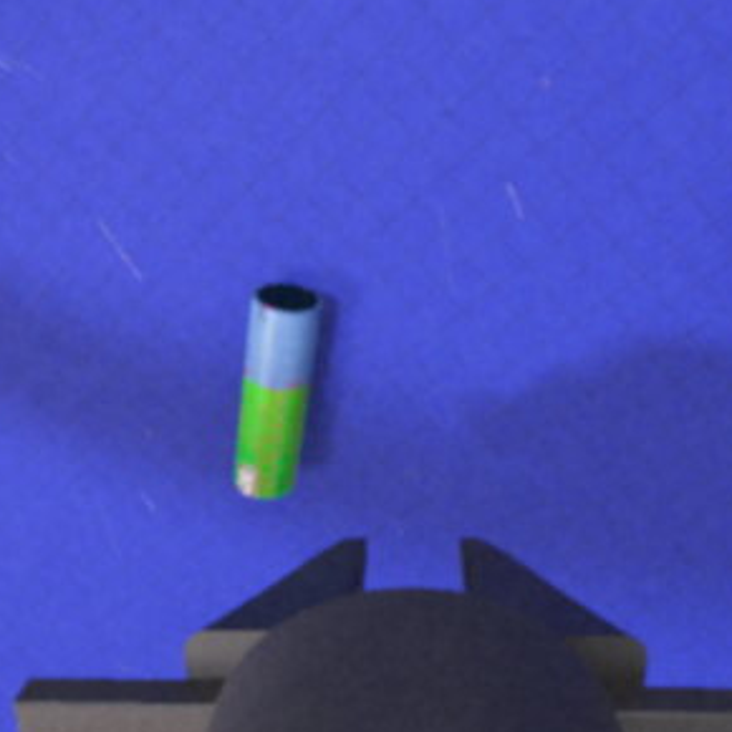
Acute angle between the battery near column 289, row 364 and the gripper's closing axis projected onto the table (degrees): 79
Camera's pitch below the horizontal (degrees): 60
